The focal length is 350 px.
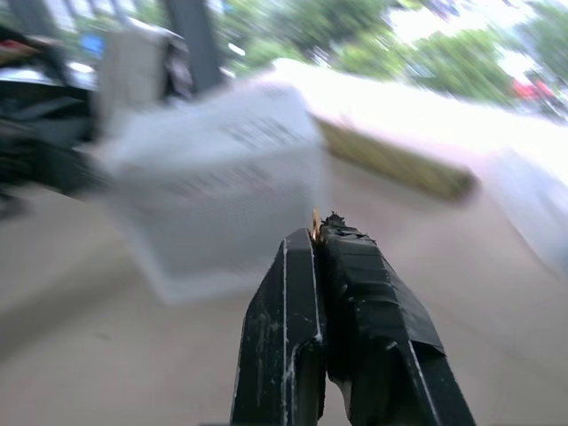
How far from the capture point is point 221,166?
255 mm

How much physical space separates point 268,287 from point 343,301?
0.049 feet

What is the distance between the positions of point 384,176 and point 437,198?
66mm

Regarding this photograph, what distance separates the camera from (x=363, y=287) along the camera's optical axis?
0.064 metres

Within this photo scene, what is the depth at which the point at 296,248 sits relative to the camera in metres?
0.079

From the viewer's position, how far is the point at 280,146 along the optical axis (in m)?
0.254

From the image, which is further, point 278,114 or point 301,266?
point 278,114

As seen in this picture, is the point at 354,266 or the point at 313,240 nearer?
the point at 354,266

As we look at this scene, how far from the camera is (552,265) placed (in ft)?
0.961

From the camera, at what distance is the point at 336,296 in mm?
66

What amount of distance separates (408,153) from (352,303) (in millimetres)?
351

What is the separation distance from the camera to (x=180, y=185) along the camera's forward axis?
0.258 meters

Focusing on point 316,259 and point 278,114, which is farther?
point 278,114

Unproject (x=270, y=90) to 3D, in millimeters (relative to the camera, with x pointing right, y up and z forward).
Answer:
(-9, 100, 299)

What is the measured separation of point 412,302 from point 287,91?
0.855 feet

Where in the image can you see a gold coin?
(314,225)

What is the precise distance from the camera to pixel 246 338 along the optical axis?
6.1 centimetres

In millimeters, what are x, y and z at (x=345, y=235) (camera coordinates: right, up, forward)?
(16, -7, 83)
